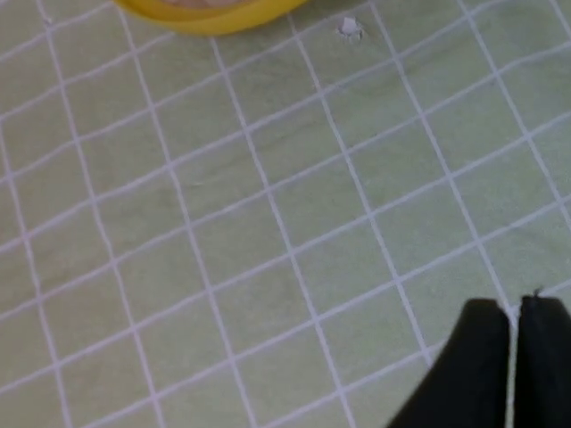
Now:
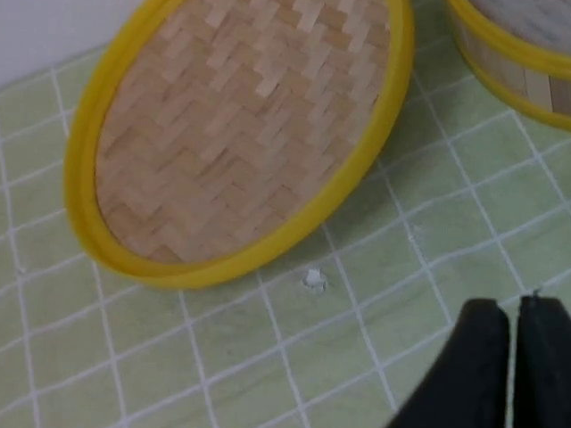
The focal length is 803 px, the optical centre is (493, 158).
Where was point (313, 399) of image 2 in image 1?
[357, 144]
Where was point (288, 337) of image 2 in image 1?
[327, 85]
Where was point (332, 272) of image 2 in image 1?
[368, 21]
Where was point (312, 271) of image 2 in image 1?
[348, 20]
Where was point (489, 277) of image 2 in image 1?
[535, 25]
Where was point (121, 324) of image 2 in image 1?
[156, 73]
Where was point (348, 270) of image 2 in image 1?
[385, 19]
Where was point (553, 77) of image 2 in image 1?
out of view
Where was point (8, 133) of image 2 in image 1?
out of view
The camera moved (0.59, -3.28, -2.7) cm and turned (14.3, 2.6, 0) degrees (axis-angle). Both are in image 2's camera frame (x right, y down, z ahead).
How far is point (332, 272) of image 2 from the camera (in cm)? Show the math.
Match in image 1: (368, 21)
Lens distortion: small
Without the rotation = (368, 21) rotated by (-14.3, -2.6, 0) degrees = (332, 223)
Parallax in y = 223 - 272 = -49 px
Pixels from centre = 223 - 158 = 65 px
Depth = (focal length × move down - pixels from centre × move ahead) / parallax = (803 × (-3.28) - 65 × (-2.7)) / (-49) = (-2633.84 - (-175.5)) / (-49) = -2458.34 / (-49) = 50.2 cm
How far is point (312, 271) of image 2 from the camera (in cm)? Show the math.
Match in image 1: (348, 20)
Lens distortion: small
Without the rotation = (348, 20) rotated by (-14.3, -2.6, 0) degrees = (312, 222)
Parallax in y = 222 - 271 = -49 px
Pixels from centre = 222 - 158 = 64 px
Depth = (focal length × move down - pixels from centre × move ahead) / parallax = (803 × (-3.28) - 64 × (-2.7)) / (-49) = (-2633.84 - (-172.8)) / (-49) = -2461.04 / (-49) = 50.2 cm
